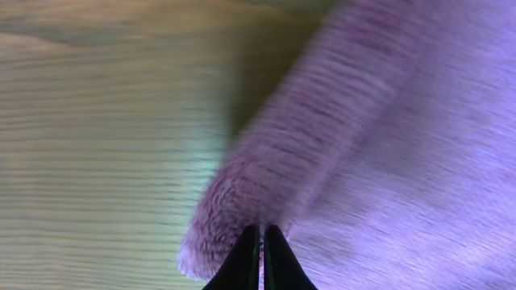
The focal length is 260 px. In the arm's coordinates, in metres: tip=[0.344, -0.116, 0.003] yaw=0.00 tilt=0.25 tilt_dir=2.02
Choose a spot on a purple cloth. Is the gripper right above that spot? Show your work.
Purple cloth: at (369, 163)
Going straight down, the gripper lands at: (261, 221)
Offset right in the image ≈ 0.039 m
Offset up in the image ≈ 0.028 m
Image right, in the arm's axes = (cos(yaw), sin(yaw)) = (cos(0.00), sin(0.00)) = (1.000, 0.000)
Image up, in the arm's axes = (-sin(yaw), cos(yaw)) = (0.000, 1.000)
Move = offset right · image right + offset up · image up = 0.039 · (1.000, 0.000) + 0.028 · (0.000, 1.000) = (0.039, 0.028) m
Goal = tip + move = (0.344, -0.116) + (0.039, 0.028) = (0.383, -0.088) m
Distance to move = √(0.039² + 0.028²) = 0.048 m
Lined up (within 0.02 m)? 0.048 ≥ 0.02, so no
